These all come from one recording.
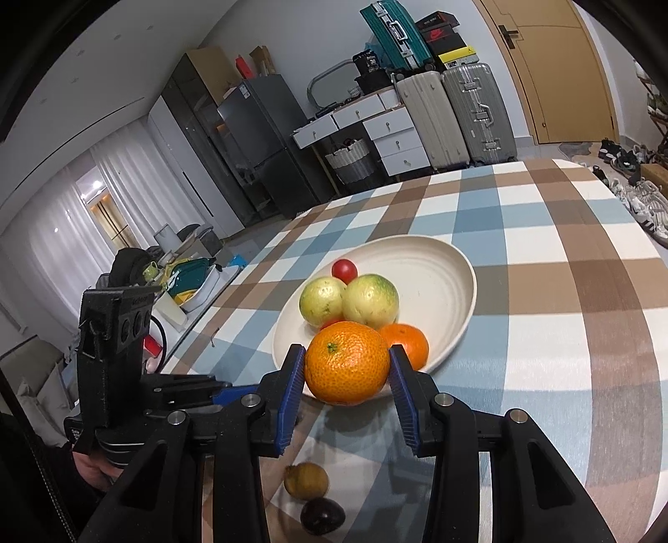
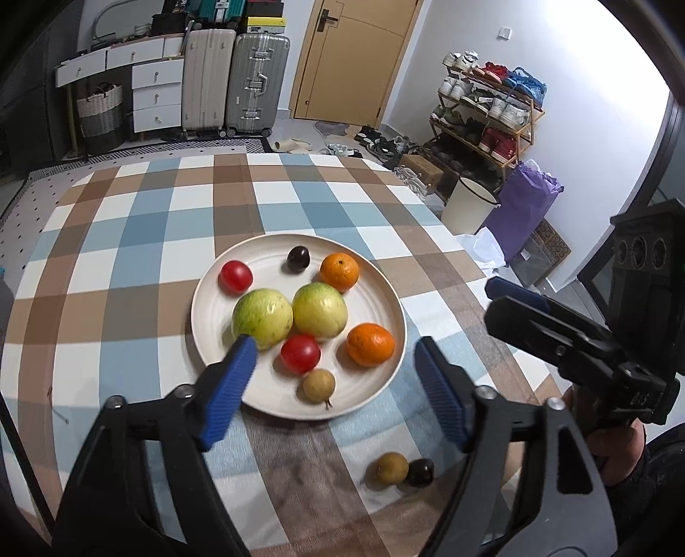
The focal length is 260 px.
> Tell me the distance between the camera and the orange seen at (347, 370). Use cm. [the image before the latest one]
10.5 centimetres
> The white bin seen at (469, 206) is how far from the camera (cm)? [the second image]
113.7 centimetres
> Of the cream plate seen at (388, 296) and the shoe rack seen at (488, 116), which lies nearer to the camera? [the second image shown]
The cream plate
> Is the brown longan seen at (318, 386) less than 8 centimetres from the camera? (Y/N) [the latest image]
N
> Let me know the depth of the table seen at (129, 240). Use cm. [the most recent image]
25.0 centimetres
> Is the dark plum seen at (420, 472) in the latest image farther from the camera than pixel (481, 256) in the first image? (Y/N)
N
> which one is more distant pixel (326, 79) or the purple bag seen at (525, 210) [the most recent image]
Pixel (326, 79)
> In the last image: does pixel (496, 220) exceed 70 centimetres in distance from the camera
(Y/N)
Y
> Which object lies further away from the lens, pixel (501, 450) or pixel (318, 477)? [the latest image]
Pixel (318, 477)
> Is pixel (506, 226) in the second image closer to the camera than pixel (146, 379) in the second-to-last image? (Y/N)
N
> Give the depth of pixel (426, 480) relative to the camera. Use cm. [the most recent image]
14.6 centimetres
